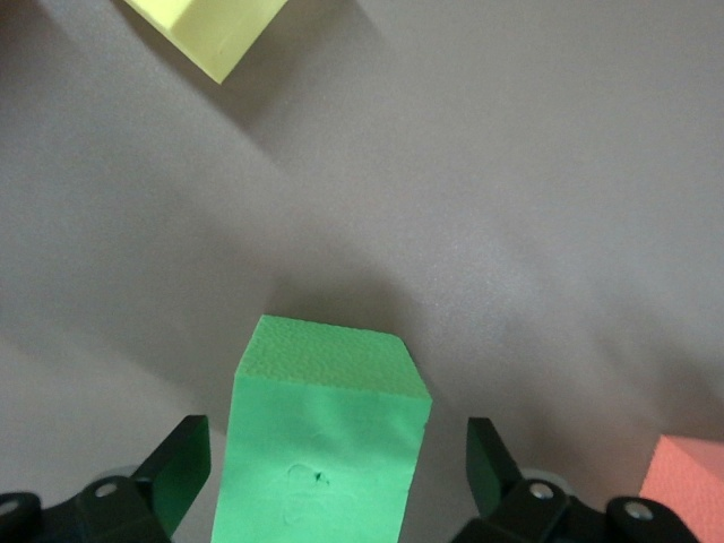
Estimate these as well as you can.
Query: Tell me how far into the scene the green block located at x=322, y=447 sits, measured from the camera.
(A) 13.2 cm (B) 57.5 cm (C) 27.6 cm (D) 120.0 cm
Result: (A)
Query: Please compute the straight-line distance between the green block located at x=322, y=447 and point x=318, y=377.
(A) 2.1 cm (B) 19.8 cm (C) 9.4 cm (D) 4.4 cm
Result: (A)
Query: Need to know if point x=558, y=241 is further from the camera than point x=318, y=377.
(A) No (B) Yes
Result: (B)
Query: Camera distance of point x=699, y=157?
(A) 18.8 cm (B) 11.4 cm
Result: (A)
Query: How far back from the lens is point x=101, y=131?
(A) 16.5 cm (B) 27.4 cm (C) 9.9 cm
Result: (A)
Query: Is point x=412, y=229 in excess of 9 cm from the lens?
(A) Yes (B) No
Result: (A)
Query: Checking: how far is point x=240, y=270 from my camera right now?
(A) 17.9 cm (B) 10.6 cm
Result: (A)
